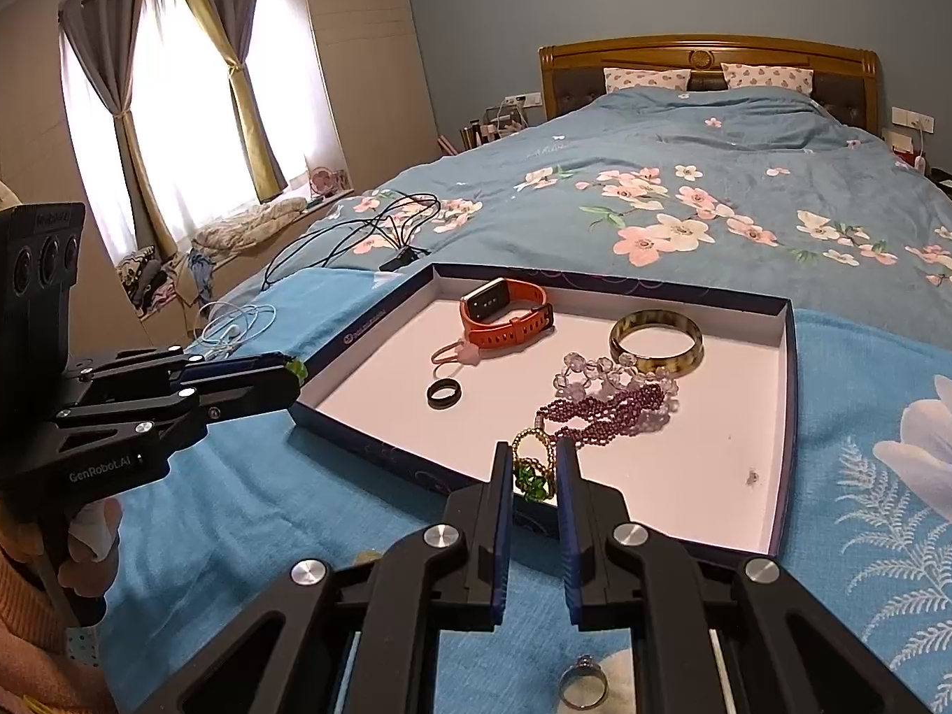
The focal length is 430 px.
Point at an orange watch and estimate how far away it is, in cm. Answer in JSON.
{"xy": [495, 296], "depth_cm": 33.5}
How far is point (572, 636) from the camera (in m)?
0.140
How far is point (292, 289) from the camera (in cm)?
47.3
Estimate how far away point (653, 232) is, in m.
0.543
